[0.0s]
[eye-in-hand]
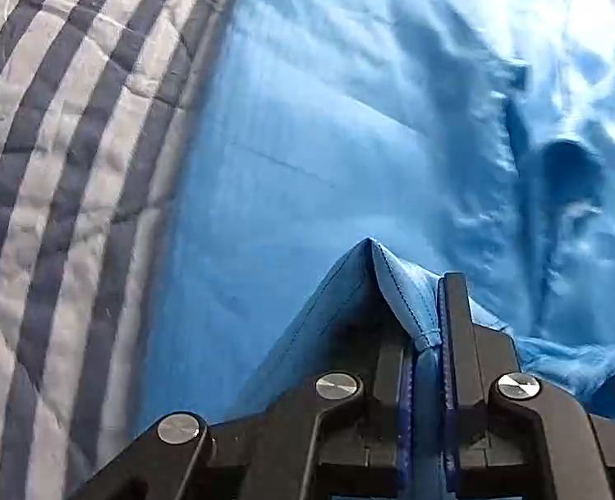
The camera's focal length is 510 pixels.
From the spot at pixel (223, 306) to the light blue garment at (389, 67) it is 127 mm.
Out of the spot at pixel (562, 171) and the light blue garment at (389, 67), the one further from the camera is the spot at pixel (562, 171).
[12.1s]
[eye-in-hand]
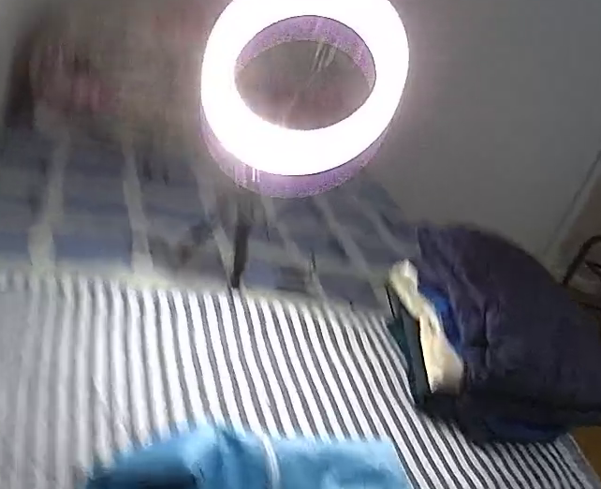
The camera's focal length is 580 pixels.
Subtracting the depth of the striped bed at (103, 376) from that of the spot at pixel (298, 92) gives 133 mm.
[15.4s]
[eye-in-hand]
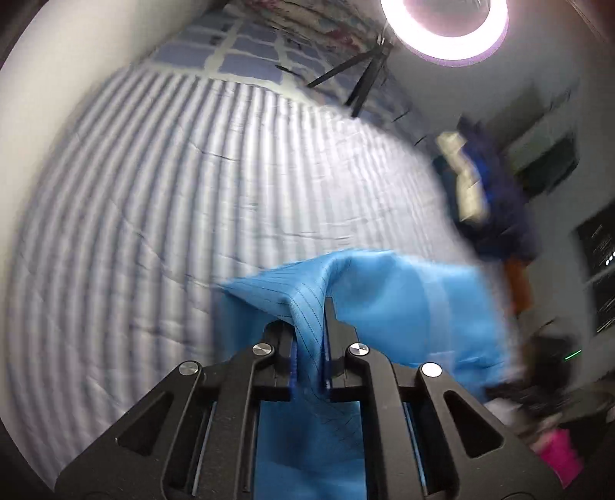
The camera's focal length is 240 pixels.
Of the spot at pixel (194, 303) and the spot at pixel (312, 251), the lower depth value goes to the spot at pixel (194, 303).
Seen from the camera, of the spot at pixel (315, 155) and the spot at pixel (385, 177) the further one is the spot at pixel (385, 177).
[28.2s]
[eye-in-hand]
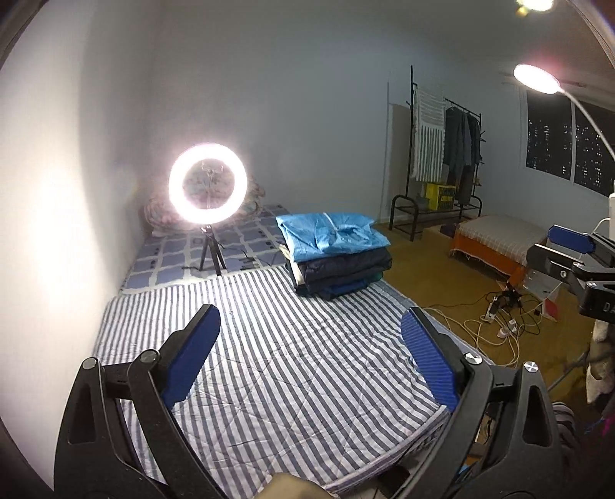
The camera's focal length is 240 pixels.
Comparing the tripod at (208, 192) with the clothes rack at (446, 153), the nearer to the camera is the tripod.
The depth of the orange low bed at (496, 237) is 1411 mm.
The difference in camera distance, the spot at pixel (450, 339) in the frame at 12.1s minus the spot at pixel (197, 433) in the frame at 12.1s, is 250 mm.
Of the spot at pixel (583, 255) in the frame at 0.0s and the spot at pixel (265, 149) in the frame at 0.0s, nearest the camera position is the spot at pixel (265, 149) in the frame at 0.0s.
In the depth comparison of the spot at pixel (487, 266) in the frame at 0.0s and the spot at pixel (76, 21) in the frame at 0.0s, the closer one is the spot at pixel (76, 21) in the frame at 0.0s.
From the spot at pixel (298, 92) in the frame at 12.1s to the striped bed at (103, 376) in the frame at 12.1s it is 440 mm.
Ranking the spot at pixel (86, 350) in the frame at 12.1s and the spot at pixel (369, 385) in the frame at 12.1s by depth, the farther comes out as the spot at pixel (369, 385) in the frame at 12.1s.
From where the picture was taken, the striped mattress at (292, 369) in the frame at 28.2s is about 485 mm away.
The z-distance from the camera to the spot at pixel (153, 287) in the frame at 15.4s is 157 mm.
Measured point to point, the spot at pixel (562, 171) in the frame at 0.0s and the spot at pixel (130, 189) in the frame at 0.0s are 213 mm apart.
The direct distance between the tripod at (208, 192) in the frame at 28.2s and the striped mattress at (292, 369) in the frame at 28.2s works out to 601 mm.
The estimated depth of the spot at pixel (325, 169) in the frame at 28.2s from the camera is 2105 mm.
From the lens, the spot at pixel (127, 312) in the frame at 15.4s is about 137 mm away.
